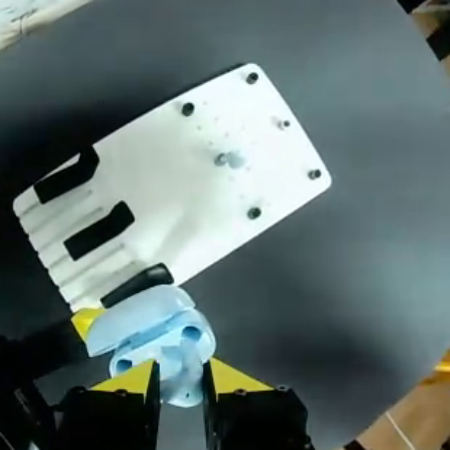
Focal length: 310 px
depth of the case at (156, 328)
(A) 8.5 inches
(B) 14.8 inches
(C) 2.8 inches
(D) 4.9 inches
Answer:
(D)
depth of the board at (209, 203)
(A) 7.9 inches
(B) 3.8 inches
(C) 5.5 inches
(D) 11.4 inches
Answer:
(D)
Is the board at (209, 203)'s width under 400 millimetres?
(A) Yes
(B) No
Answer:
(A)
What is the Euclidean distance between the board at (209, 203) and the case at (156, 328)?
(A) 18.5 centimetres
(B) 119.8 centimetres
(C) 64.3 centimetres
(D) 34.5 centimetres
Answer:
(A)
